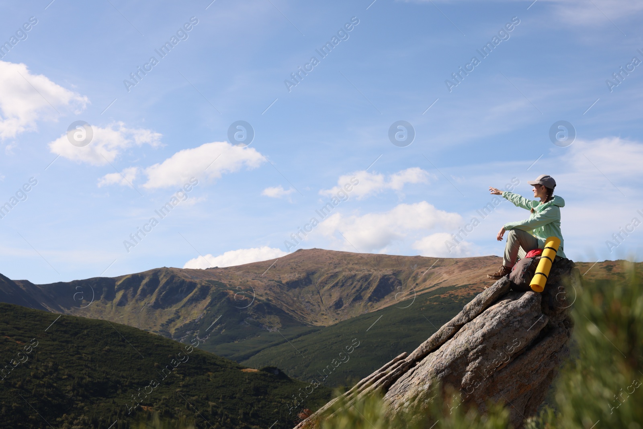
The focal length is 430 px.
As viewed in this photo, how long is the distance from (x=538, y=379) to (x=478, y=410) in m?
2.89

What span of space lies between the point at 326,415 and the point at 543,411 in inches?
356

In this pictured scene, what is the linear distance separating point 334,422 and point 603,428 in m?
2.43

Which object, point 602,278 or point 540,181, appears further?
point 540,181

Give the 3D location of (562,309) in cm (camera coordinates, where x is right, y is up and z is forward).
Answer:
(838, -331, 1491)

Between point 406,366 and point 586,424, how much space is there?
535 inches

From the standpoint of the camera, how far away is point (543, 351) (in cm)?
1480

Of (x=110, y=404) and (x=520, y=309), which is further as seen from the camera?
(x=110, y=404)

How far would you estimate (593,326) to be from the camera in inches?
155

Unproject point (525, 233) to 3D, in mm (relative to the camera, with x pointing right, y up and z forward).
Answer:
(6955, -645, 14672)

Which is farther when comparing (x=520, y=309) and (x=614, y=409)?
(x=520, y=309)

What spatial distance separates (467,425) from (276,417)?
83.0m

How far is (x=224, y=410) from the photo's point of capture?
75.8 metres

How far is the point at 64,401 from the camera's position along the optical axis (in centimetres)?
6375

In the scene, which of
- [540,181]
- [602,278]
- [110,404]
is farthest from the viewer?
[110,404]

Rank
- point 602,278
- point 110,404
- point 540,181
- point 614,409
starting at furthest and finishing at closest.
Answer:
point 110,404 → point 540,181 → point 602,278 → point 614,409

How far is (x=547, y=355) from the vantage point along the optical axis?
14.9 meters

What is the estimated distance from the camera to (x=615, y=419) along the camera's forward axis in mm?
3705

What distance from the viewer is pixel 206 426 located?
6862 cm

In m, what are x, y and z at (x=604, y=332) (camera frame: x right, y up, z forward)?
(2.57, -1.07, 3.90)

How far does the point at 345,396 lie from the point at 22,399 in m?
72.3

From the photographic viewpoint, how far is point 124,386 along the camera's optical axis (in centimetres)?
7681

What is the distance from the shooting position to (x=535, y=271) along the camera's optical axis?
571 inches
